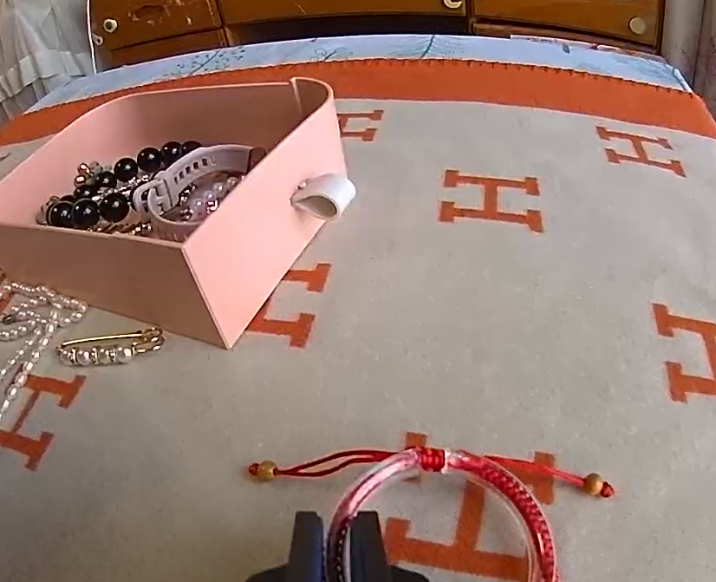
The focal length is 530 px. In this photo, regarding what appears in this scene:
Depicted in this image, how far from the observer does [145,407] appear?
0.176 metres

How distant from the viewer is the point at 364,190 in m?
0.254

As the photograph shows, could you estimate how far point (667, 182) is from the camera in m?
0.240

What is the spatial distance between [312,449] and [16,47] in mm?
1363

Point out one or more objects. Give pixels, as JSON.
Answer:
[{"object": "red corded bangle", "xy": [454, 546]}]

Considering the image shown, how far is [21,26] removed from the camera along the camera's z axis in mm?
976

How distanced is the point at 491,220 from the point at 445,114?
0.112m

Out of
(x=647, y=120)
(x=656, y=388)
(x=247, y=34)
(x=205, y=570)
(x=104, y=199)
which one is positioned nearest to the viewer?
(x=205, y=570)

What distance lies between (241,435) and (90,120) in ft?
0.792

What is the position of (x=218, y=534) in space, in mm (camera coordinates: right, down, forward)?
(-40, 70, 138)

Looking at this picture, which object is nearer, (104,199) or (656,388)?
(656,388)

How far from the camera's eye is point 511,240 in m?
0.216

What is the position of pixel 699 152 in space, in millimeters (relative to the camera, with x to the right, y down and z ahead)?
(202, -92, 263)

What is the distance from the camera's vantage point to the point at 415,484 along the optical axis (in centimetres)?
14.3

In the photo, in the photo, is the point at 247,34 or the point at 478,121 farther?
the point at 247,34

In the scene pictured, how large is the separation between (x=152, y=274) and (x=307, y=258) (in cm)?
6.8

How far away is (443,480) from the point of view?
0.143 metres

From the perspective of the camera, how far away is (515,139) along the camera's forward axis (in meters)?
0.278
